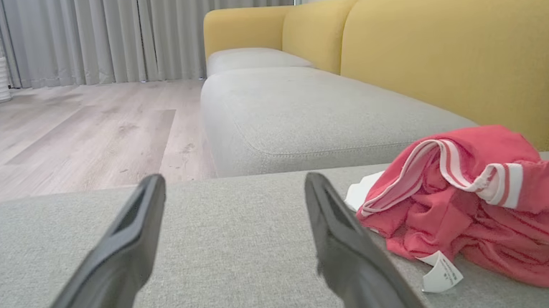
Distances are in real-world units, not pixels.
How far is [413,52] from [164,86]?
2.555 m

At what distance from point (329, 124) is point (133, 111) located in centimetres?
192.2

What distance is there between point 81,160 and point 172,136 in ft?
1.569

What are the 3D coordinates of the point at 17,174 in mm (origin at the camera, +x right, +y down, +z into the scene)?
(-1074, 86, 1344)

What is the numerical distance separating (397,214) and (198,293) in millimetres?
180

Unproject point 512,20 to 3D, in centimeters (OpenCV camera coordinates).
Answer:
(51.5, -29.1, 80.9)

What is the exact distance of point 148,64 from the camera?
3.496m

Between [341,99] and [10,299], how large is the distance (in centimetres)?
85.6

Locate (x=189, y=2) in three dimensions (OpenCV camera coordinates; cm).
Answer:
(-84.2, -150.5, 339.8)

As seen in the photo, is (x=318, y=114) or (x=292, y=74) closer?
(x=318, y=114)

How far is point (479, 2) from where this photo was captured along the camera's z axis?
2.983 ft

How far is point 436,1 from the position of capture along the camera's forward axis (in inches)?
42.07

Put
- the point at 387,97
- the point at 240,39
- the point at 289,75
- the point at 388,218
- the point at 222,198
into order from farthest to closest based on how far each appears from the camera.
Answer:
the point at 240,39
the point at 289,75
the point at 387,97
the point at 222,198
the point at 388,218

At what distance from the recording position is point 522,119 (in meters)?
0.798

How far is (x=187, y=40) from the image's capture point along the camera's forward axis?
3.503m

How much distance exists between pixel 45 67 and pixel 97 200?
12.004ft

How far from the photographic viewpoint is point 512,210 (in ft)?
0.828

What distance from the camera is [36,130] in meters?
1.948

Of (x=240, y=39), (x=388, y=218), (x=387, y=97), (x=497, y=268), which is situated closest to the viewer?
(x=497, y=268)

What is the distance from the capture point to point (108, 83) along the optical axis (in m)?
3.440

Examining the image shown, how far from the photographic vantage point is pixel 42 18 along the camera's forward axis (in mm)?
3136

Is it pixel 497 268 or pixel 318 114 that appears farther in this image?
pixel 318 114
